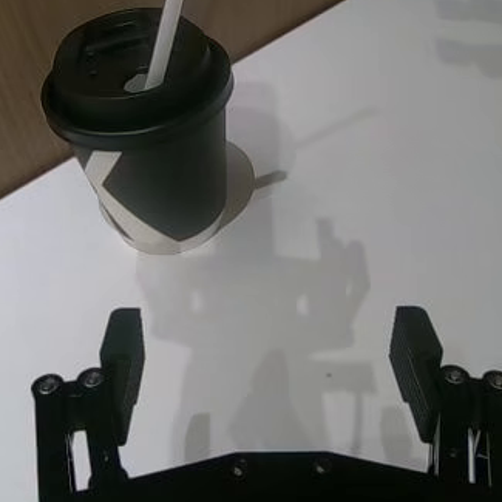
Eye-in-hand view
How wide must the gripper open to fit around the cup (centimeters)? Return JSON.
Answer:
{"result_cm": 8.0}
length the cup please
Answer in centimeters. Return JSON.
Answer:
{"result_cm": 12.0}
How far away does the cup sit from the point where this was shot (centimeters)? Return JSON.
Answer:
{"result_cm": 26.4}
